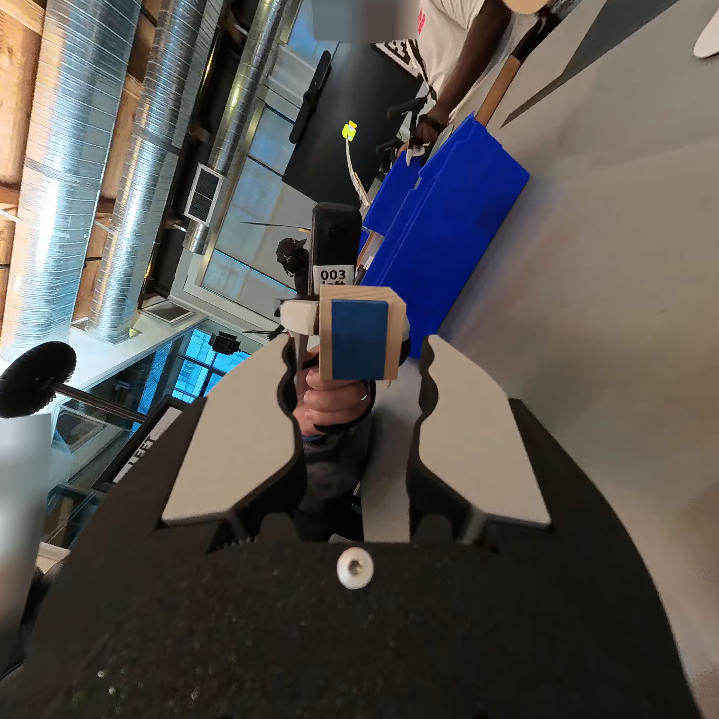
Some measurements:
**Question:** Work out whether the spot at pixel x=25, y=380 or the white shirt at x=455, y=46 is the more distant one.
**Answer:** My answer is the spot at pixel x=25, y=380.

**Question:** How far apart, point to point, are the cube at x=360, y=338 and the white shirt at x=455, y=46 (cm)?
**Answer:** I'd say 131.5 cm.

**Question:** I'd like the distance from the camera to the cube at x=360, y=338. Report lengths in cm.
**Answer:** That's 13.9 cm.

**Question:** Let me know the depth of the spot at pixel x=51, y=166. Report lengths in cm.
**Answer:** 209.7 cm, roughly.

**Question:** What depth does the camera see the spot at pixel x=53, y=667 at (cm)?
**Answer:** Maybe 4.2 cm.

**Question:** How far apart, point to point, are the spot at pixel x=51, y=166 and the spot at pixel x=53, y=667 (cm)?
**Answer:** Somewhere around 324.9 cm.

**Question:** How much distance lies between the spot at pixel x=667, y=382 and the spot at pixel x=329, y=603, point to point (cm)?
**Answer:** Estimated: 18.1 cm.

